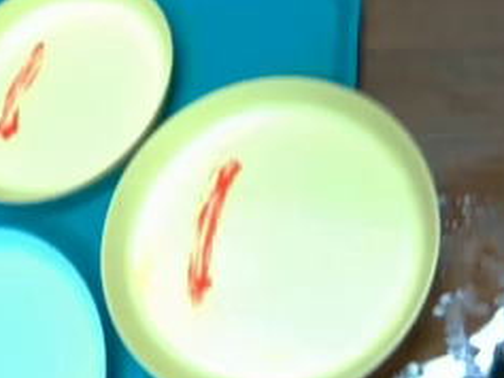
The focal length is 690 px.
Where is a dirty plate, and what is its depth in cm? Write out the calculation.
Pixel: (273, 221)
Edges: (103, 244), (437, 244)
Size in pixels = 437 - 103 = 334 px
Real size ≈ 18.5 cm
Depth = focal length * real size / size in pixels = 690 * 18.5 / 334 = 38.2 cm
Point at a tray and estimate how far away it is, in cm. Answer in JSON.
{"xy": [258, 5], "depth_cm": 48.7}
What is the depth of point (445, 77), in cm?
41.4
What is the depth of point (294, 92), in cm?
42.2
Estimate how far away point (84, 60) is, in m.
0.514
